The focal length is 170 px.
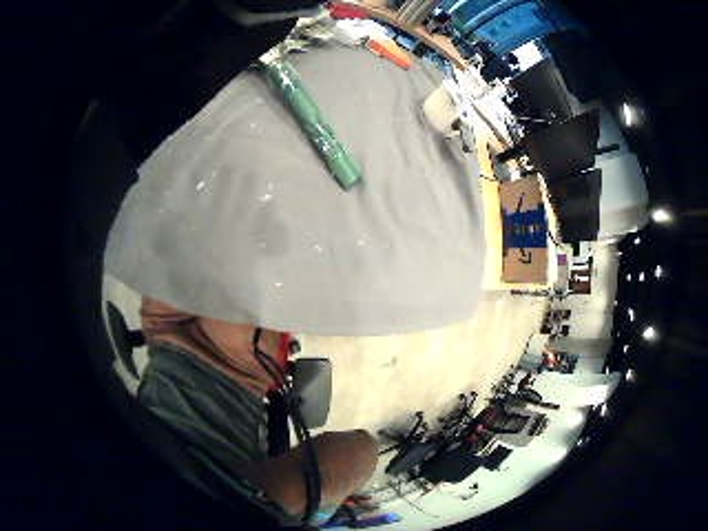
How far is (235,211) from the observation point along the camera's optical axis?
0.555 ft

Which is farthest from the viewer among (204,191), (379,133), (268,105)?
(379,133)

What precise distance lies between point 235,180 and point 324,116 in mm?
161

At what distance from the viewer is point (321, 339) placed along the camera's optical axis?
913mm

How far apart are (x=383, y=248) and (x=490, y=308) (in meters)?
2.17

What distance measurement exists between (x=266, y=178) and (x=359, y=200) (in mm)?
125

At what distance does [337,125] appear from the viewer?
23.0 cm

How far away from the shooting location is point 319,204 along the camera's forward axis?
211 mm

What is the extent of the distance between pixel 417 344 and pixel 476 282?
1.11 m

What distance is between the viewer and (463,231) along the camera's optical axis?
324 millimetres

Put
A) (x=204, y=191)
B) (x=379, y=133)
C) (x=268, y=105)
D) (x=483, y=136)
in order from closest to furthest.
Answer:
(x=204, y=191)
(x=268, y=105)
(x=379, y=133)
(x=483, y=136)

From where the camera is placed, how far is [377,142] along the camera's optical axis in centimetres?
25.5

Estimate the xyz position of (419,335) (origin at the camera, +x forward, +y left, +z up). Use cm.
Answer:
(118.6, -48.2, -73.0)

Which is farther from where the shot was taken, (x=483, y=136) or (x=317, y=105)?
(x=483, y=136)

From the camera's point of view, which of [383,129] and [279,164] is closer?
[279,164]

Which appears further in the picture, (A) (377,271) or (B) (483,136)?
(B) (483,136)

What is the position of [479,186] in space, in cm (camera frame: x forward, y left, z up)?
(36.9, -31.3, 14.2)

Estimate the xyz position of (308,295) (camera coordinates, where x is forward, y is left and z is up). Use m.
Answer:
(0.197, 0.059, -0.065)

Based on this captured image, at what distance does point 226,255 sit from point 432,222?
0.31 meters

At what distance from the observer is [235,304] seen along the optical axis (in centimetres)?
16.2

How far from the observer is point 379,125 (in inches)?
10.31

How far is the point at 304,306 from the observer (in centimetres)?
19.4

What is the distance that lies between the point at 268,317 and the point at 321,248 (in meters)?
0.10
